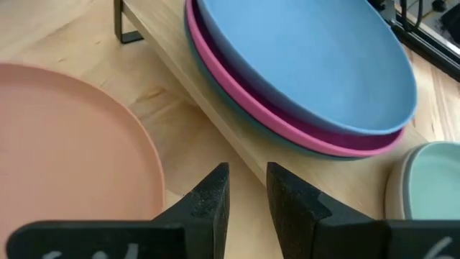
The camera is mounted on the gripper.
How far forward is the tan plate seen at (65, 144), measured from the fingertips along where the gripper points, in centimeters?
Still 5.3 cm.
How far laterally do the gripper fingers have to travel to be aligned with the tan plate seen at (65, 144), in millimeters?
It comes to 126 mm to the left.
